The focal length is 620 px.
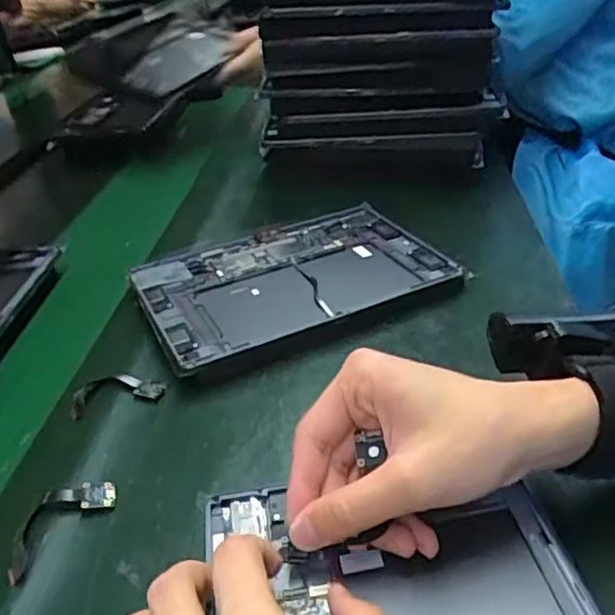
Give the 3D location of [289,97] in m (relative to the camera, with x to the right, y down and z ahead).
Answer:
(-0.021, -0.244, 0.722)

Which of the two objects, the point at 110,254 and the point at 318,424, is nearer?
the point at 318,424

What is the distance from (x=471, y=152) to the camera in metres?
0.702

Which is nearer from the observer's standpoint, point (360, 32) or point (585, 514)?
point (585, 514)

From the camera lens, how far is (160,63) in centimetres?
86.7

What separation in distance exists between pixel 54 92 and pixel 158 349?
5.013 feet

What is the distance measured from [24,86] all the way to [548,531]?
1.725 meters

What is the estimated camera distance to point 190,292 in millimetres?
540

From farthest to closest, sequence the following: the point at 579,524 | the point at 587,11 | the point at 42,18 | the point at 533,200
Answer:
the point at 42,18, the point at 533,200, the point at 587,11, the point at 579,524

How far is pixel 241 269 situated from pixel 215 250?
4.5 centimetres

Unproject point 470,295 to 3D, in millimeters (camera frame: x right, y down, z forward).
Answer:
(136, -10, 520)

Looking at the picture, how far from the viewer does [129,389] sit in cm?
45.2

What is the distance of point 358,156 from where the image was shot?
0.719m

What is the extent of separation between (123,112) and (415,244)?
2.081 ft

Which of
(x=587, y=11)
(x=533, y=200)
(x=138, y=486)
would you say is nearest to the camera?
(x=138, y=486)

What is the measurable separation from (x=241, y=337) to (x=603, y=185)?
0.665 m

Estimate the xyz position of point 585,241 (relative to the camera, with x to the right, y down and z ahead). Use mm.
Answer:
(401, -95, 896)

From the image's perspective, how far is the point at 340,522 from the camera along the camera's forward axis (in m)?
0.278

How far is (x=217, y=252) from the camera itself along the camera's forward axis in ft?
1.948

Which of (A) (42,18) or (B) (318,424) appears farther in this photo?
(A) (42,18)

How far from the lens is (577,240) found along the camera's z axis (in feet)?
2.929

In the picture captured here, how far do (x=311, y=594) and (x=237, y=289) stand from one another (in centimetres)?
29.7

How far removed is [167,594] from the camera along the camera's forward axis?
236 mm
